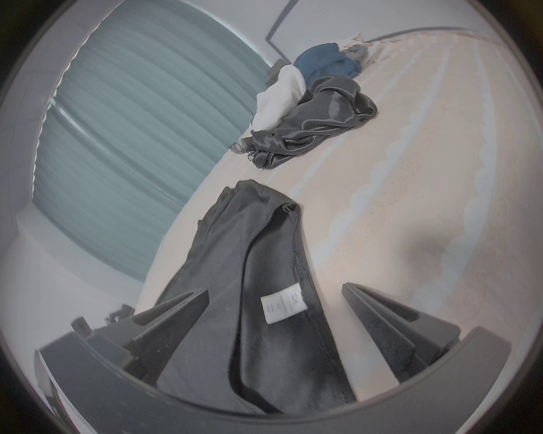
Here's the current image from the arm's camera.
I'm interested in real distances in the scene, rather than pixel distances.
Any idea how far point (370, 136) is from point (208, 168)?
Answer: Around 1.514m.
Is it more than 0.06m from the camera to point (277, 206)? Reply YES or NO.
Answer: YES.
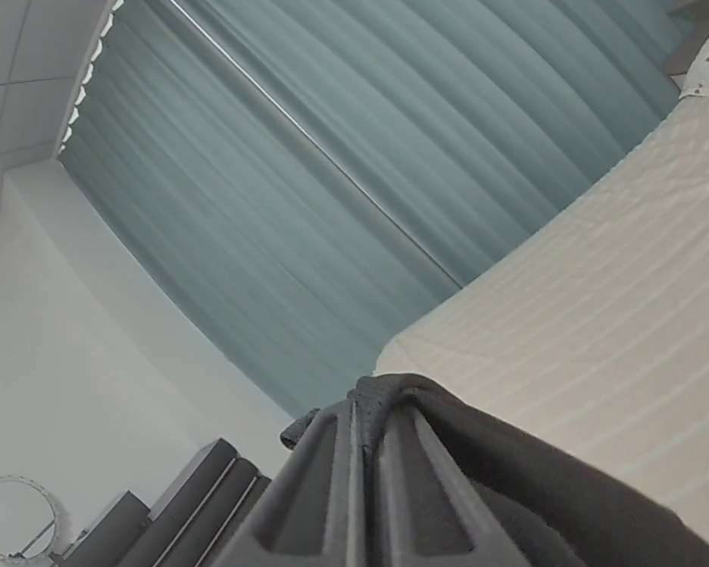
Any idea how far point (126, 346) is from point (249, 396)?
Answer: Around 0.902m.
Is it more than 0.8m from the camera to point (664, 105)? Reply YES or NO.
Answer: YES.
